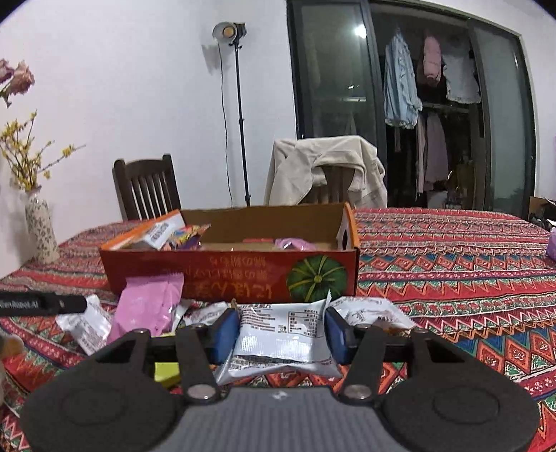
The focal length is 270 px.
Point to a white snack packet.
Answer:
(284,339)

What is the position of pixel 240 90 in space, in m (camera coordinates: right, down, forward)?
(-0.272, -0.988, 1.746)

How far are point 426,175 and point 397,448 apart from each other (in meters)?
3.41

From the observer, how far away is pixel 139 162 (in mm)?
1000

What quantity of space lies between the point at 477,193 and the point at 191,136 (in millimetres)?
3538

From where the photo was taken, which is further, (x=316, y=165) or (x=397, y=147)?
(x=397, y=147)

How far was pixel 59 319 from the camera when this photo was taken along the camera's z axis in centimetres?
20.3

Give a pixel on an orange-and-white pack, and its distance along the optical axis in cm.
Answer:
[155, 232], 33.0 cm

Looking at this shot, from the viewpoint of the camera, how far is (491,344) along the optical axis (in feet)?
0.54

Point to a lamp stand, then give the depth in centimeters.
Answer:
[240, 117], 177.2 centimeters

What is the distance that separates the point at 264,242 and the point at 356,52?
2.02m

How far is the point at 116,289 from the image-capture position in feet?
1.02

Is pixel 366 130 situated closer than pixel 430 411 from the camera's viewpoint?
No

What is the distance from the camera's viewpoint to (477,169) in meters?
2.88

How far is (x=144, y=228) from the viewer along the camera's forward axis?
0.40 metres

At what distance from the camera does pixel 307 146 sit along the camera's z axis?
3.899ft

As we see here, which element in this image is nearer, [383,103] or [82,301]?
[82,301]

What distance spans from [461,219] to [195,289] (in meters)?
0.62

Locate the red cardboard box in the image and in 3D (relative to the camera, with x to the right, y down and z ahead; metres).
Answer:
(230, 268), at (-0.048, 0.042, 0.259)

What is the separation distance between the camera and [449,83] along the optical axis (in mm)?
2113

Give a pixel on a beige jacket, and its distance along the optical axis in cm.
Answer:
(328, 149), 116.8 cm

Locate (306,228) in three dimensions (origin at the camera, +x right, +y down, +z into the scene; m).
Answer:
(0.049, 0.004, 0.463)
